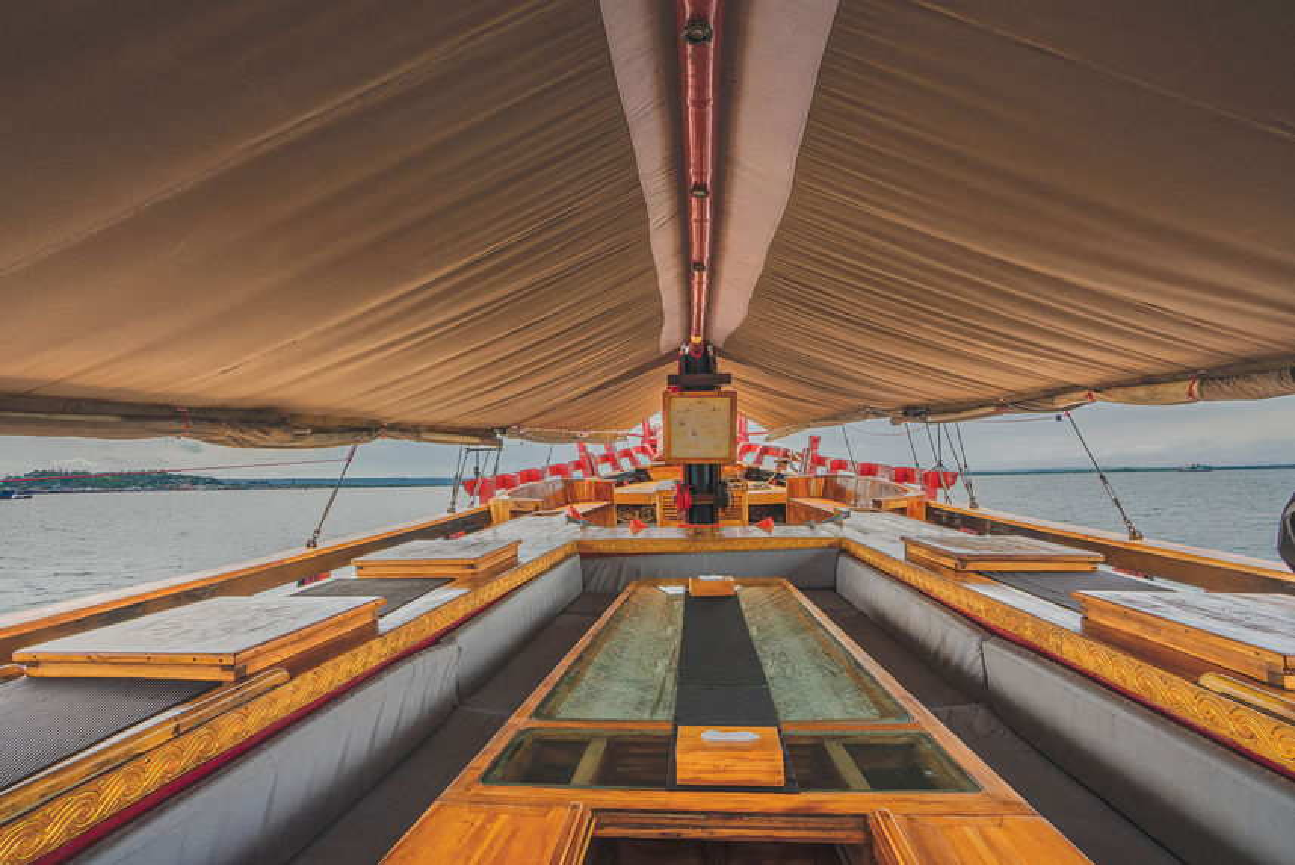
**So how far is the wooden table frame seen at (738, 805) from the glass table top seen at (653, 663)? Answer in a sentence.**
I get 0.70 metres.

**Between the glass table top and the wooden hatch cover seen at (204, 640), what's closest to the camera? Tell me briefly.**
Should be the wooden hatch cover.

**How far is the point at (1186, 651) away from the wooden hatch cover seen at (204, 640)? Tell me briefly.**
2.42 metres or so.

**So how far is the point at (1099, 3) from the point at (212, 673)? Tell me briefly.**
About 2.20 metres apart.

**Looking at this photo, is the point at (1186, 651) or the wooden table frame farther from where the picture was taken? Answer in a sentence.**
The more distant is the point at (1186, 651).

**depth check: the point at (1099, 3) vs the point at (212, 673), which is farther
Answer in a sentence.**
The point at (212, 673) lies farther out.

